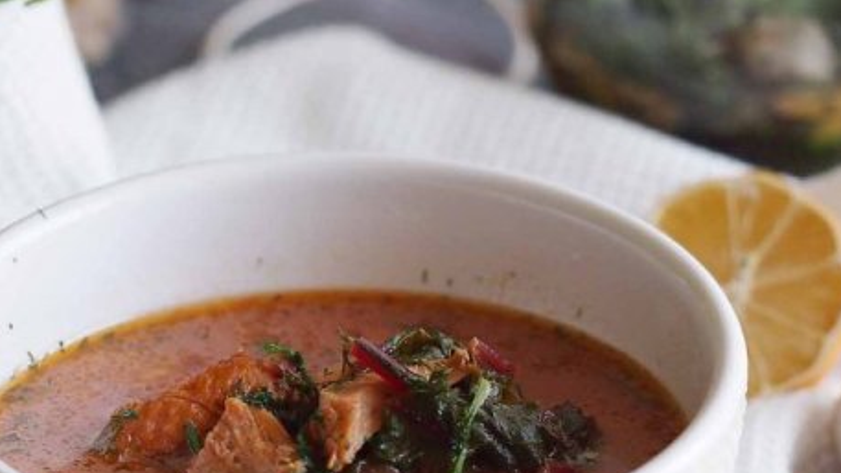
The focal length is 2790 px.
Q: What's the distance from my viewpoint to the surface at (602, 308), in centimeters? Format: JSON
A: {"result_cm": 59.7}
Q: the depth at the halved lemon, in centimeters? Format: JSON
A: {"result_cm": 71.1}
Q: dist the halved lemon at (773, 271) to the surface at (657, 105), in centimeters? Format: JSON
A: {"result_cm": 18.1}
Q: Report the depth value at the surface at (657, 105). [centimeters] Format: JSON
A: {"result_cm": 88.2}
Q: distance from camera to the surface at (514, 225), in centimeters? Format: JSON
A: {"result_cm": 60.9}
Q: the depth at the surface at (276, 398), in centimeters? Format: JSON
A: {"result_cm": 55.0}
